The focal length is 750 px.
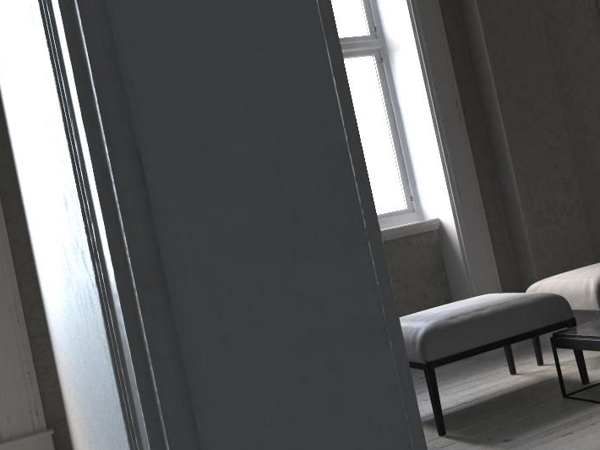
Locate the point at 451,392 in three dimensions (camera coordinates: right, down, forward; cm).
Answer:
(79, 87, 386)

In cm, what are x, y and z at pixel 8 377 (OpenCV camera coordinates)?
(-136, 72, 359)

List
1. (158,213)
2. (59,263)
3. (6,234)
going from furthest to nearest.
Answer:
(6,234) > (59,263) > (158,213)

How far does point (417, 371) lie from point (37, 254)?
250cm

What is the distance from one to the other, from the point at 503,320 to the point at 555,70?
7.64ft

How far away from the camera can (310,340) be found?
595 mm

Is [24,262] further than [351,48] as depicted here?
No

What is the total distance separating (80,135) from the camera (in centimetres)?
68

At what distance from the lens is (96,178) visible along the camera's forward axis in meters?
0.60

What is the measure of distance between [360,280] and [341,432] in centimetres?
12

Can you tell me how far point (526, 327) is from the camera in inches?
132

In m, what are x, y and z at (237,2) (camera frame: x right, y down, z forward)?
(-0.05, -0.18, 0.60)

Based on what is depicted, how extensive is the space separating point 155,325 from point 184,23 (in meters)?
0.23

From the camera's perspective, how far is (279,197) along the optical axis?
60 cm

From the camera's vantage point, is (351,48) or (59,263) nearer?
(59,263)

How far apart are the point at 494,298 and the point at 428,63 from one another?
5.58 ft

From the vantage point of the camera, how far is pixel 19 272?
3682mm

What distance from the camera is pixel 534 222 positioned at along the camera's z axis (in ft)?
14.8

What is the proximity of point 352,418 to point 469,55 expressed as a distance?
14.4 feet

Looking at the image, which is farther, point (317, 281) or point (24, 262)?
point (24, 262)

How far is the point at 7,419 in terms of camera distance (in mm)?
3571

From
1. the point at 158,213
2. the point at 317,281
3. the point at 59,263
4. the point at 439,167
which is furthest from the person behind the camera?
the point at 439,167

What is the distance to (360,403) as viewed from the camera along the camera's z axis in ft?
1.98
